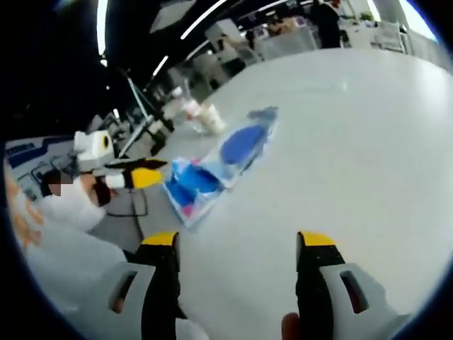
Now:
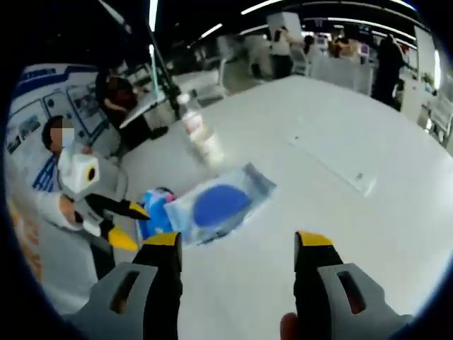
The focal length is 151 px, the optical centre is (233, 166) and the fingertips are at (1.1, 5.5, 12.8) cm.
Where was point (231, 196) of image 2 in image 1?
[248, 132]
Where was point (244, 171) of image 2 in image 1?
[249, 117]
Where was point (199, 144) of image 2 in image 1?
[204, 116]
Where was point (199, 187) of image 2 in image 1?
[219, 142]
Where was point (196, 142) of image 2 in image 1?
[201, 115]
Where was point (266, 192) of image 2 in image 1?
[273, 116]
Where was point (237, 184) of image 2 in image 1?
[249, 124]
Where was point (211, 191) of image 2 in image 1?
[232, 137]
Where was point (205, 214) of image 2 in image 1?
[235, 152]
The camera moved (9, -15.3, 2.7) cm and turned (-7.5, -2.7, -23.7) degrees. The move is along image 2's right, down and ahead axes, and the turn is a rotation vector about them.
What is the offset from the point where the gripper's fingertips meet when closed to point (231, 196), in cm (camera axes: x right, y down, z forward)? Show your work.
Same point in image 1: (248, 132)
Lens distortion: small
Corrected for the turn = (248, 132) rotated by (7.5, 2.7, 23.7) degrees = (273, 122)
Parallax in y = 122 - 196 = -74 px
Pixels from centre = 122 - 166 = -44 px
Depth = (focal length * move down - pixels from centre * move ahead) / parallax = (151 * (-15.3) - (-44) * 2.7) / (-74) = (-2310.3 - (-118.8)) / (-74) = -2191.5 / (-74) = 29.6 cm
Right of the camera: about -0.5 cm
Down from the camera: about 6.0 cm
Offset = (right, down, depth) - fingertips = (-0.5, 6.0, 29.6) - (1.1, 5.5, 12.8) = (-1.6, 0.5, 16.8) cm
Between the fingers? no
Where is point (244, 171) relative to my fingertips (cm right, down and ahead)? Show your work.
Same point in image 1: (249, 117)
Lens distortion: small
Corrected for the turn = (249, 117) rotated by (7.5, 2.7, 23.7) degrees = (281, 107)
Parallax in y = 107 - 171 = -64 px
Pixels from centre = 107 - 166 = -59 px
Depth = (focal length * move down - pixels from centre * move ahead) / parallax = (151 * (-15.3) - (-59) * 2.7) / (-64) = (-2310.3 - (-159.3)) / (-64) = -2151 / (-64) = 33.6 cm
Right of the camera = (x - centre x) * depth / focal length = (244 - 233) * 33.6 / 151 = 2.4 cm
Down from the camera = (y - centre y) * depth / focal length = (171 - 166) * 33.6 / 151 = 1.1 cm
Offset = (right, down, depth) - fingertips = (2.4, 1.1, 33.6) - (1.1, 5.5, 12.8) = (1.3, -4.4, 20.8) cm
Between the fingers? no
